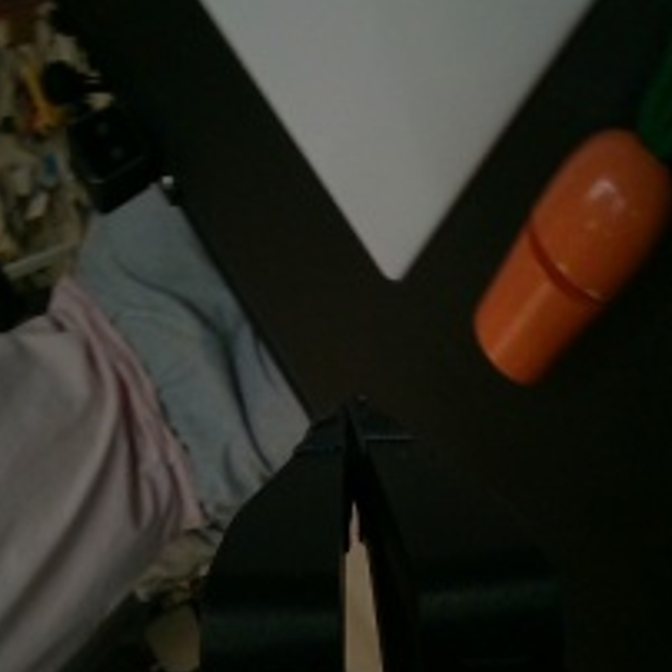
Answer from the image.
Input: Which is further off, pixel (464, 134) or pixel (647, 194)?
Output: Pixel (464, 134), it's more distant.
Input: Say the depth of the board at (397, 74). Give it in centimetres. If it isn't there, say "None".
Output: The camera is 21.4 centimeters from the board at (397, 74).
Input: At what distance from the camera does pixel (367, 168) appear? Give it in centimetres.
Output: Its depth is about 23.6 centimeters.
